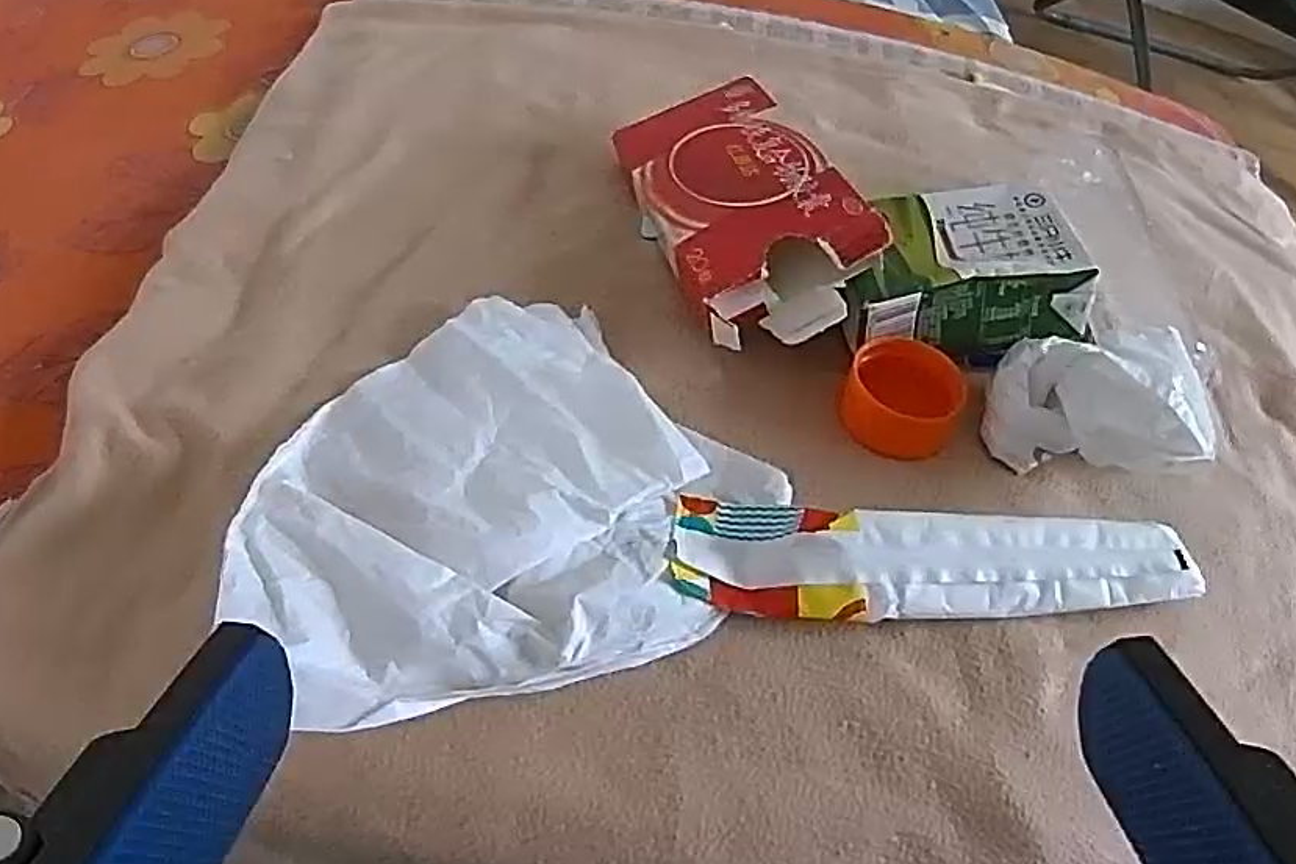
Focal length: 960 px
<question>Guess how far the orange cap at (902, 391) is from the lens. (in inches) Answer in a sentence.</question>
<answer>Along the camera's viewing axis, the orange cap at (902, 391) is 14.8 in out.</answer>
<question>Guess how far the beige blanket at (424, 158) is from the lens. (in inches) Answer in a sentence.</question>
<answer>Along the camera's viewing axis, the beige blanket at (424, 158) is 17.8 in out.</answer>
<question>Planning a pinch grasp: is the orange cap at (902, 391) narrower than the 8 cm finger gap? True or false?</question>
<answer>true</answer>
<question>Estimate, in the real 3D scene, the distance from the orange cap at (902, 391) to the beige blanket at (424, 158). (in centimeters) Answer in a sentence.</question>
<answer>The distance of the orange cap at (902, 391) from the beige blanket at (424, 158) is about 25.2 cm.</answer>
